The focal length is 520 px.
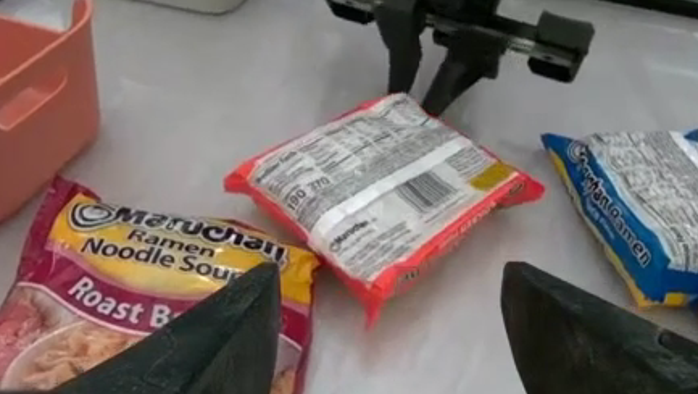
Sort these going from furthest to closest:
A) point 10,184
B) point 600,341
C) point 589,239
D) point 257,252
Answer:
point 589,239
point 10,184
point 257,252
point 600,341

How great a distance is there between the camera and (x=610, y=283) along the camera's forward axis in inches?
11.04

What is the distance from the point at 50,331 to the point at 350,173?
0.151 m

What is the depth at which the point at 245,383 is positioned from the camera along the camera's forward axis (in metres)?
0.082

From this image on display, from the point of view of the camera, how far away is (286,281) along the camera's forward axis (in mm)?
230

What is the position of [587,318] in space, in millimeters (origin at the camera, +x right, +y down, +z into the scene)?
(35, 18, 77)

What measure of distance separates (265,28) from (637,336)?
16.22 inches

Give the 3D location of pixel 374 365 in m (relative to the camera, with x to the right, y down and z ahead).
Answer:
(0.012, 0.077, 0.239)

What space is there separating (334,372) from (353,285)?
41 millimetres

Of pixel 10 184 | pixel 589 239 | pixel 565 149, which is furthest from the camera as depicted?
pixel 565 149

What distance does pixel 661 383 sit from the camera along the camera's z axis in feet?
0.198

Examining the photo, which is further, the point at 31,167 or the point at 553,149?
the point at 553,149

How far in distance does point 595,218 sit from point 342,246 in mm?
152

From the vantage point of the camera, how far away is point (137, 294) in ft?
0.685

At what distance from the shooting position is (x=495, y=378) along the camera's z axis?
23.8 centimetres

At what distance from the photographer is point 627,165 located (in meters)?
0.303

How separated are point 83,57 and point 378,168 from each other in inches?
6.70

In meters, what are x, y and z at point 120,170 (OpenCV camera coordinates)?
(-0.137, -0.016, 0.312)

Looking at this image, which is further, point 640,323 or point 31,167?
point 31,167

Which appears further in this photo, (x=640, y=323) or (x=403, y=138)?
(x=403, y=138)

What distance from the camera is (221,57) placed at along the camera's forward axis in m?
0.403

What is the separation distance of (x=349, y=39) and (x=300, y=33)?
0.041 metres

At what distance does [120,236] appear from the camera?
0.226 m
